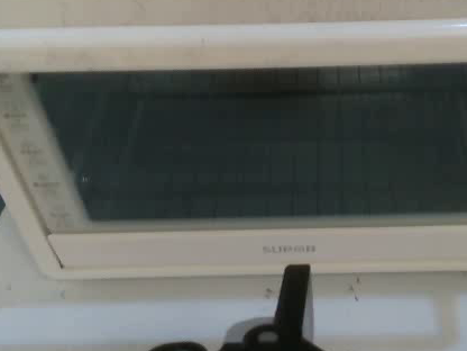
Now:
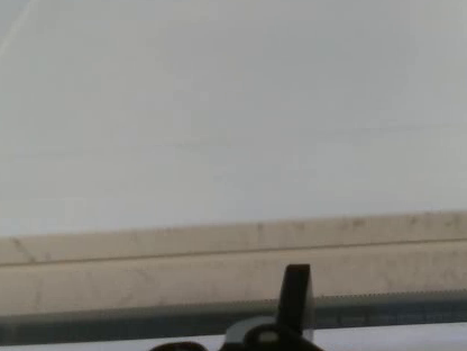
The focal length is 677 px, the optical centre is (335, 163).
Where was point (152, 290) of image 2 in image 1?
[143, 17]
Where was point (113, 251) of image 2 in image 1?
out of view
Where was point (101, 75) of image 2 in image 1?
out of view
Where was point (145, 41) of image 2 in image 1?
out of view
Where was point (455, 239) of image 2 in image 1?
out of view
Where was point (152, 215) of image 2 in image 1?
out of view
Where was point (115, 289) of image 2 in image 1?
[117, 15]
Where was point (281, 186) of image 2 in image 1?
out of view
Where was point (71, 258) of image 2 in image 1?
out of view
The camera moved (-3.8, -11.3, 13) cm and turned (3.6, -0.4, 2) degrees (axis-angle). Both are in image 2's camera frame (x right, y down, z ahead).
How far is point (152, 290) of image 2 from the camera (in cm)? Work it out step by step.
In image 1: (143, 17)
Lens distortion: small
With the camera's turn undone = (143, 17) rotated by (-3.6, 0.4, -2) degrees = (146, 68)
Parallax in y = 68 - 290 = -222 px
Pixels from centre = 68 - 163 = -95 px
Depth = (focal length * move down - pixels from centre * move ahead) / parallax = (677 * (-11.3) - (-95) * 13) / (-222) = (-7650.1 - (-1235)) / (-222) = -6415.1 / (-222) = 28.9 cm
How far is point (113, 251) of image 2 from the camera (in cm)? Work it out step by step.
In image 1: out of view, so can't triangulate
Depth by eye ≈ 28.0 cm
